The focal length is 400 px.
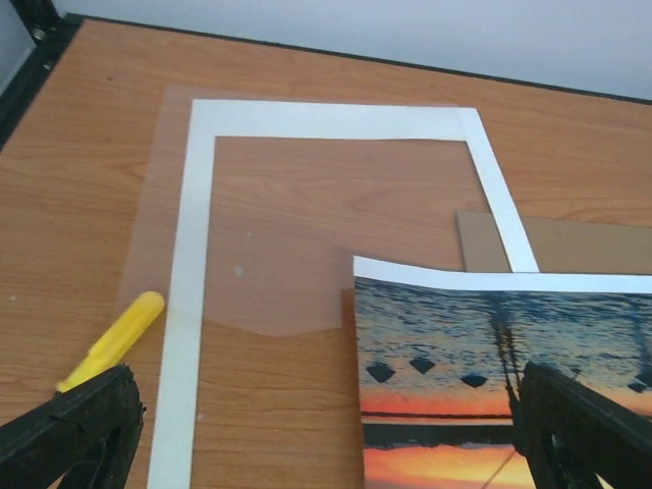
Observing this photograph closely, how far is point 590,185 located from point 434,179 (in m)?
0.17

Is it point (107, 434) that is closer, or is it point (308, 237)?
point (107, 434)

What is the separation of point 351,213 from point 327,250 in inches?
1.74

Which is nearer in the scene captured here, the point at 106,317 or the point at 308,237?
the point at 106,317

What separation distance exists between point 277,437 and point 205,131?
27.9cm

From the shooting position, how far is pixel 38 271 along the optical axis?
29.6 cm

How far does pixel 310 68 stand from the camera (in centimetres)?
44.6

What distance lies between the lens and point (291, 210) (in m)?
0.35

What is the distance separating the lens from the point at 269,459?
25.2 centimetres

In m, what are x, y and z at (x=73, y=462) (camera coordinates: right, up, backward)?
(-0.045, -0.039, -0.072)

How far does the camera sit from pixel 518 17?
435 millimetres

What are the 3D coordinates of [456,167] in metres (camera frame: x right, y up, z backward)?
(0.133, 0.077, -0.394)

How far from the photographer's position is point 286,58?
451 mm

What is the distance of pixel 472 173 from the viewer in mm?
392

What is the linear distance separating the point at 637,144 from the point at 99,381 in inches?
21.90

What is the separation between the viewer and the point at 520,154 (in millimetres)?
413

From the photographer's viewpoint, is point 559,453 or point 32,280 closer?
point 559,453
